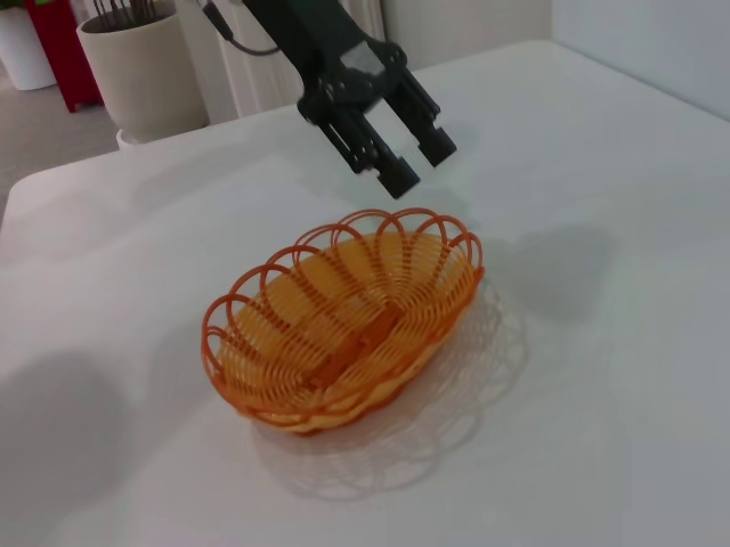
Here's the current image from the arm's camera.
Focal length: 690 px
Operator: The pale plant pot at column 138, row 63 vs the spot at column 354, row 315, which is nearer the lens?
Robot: The spot at column 354, row 315.
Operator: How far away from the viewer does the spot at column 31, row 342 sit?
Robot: Around 455 millimetres.
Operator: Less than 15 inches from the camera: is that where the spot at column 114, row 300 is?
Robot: No.
